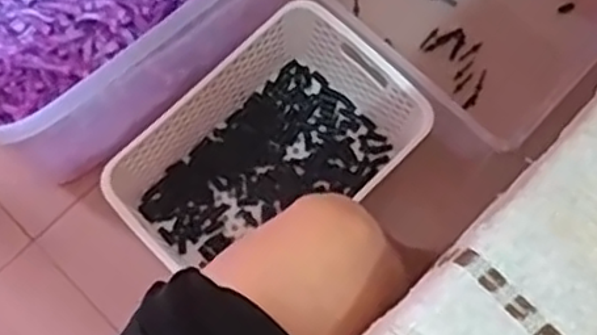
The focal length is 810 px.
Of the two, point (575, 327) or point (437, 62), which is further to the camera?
point (437, 62)

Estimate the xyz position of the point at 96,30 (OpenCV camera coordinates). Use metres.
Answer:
(-0.223, -0.151, 0.878)

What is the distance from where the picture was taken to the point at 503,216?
1.371 ft

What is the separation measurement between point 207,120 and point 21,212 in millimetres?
232

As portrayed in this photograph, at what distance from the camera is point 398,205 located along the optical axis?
84.3cm

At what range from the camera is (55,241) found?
904mm

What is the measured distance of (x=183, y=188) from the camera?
921 millimetres

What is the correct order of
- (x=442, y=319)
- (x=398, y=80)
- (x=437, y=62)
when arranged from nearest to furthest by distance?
1. (x=442, y=319)
2. (x=398, y=80)
3. (x=437, y=62)

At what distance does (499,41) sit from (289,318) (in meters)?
0.630

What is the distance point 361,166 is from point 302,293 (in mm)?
484

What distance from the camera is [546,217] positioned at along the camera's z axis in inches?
16.38

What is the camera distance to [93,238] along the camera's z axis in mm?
911

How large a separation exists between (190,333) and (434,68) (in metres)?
0.602

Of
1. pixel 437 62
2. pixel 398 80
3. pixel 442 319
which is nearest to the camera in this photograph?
pixel 442 319

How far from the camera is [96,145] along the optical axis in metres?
0.881

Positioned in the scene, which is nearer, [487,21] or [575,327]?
[575,327]

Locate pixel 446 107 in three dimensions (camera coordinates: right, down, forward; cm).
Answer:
(15.2, -6.2, 83.7)

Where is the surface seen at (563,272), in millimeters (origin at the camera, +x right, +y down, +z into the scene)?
(131, 52, 409)

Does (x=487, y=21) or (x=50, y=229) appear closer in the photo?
(x=50, y=229)

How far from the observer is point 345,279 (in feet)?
1.536

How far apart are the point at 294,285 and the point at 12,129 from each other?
1.131 feet

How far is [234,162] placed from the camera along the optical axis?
0.934m

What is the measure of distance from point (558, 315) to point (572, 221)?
0.049 m
